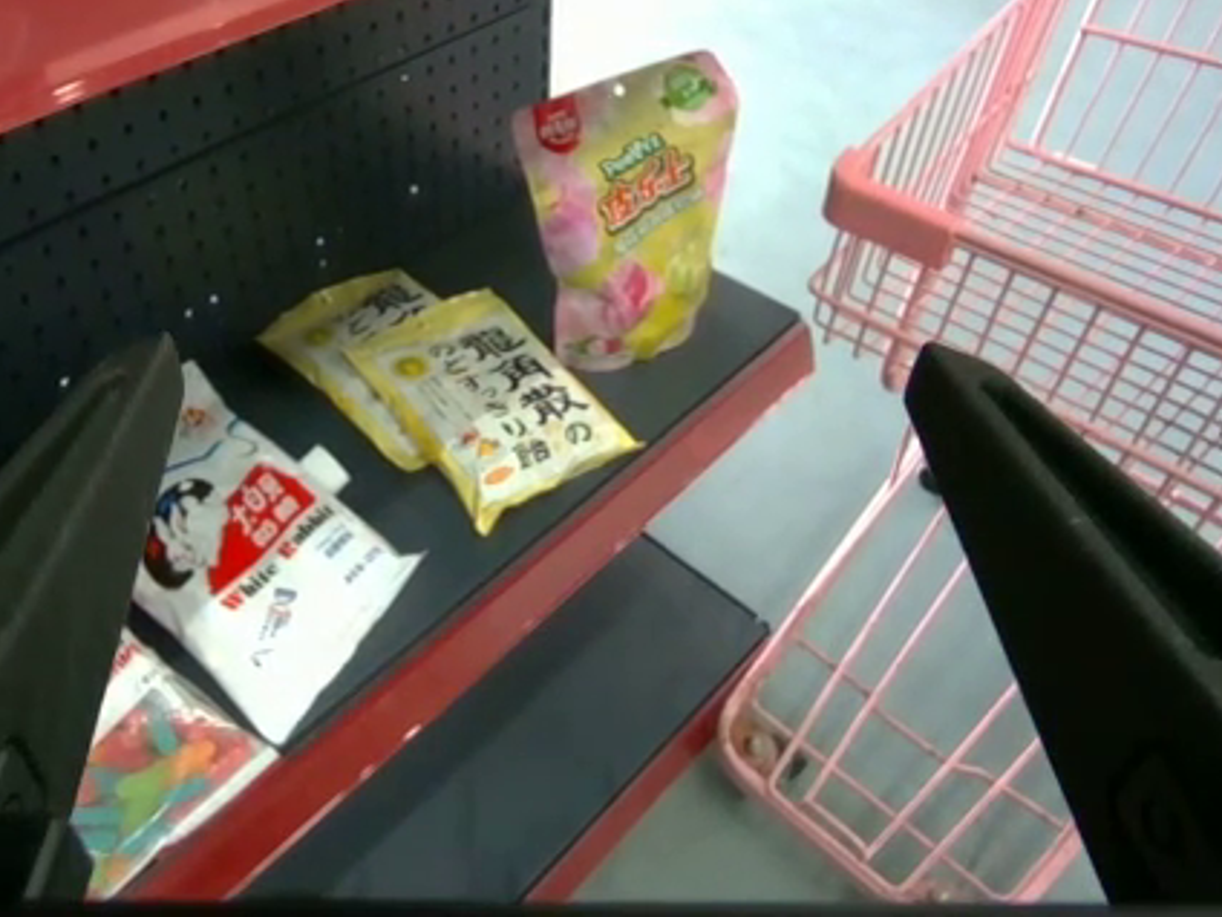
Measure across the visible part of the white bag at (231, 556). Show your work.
Real size ≈ 11.4 cm
Edges: (171, 627), (303, 474)
Size in the image = √((303 - 171)² + (627 - 474)²) = 202 px
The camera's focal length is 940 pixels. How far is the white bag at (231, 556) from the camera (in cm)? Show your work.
Depth = focal length · real size / size in the image = 940 · 11.4 / 202 = 53.0 cm
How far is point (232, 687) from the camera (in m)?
0.51
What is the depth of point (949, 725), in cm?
95.1
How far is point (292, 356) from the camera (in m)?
0.70
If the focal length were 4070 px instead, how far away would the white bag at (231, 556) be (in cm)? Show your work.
Depth = focal length · real size / size in the image = 4070 · 11.4 / 202 = 229.7 cm
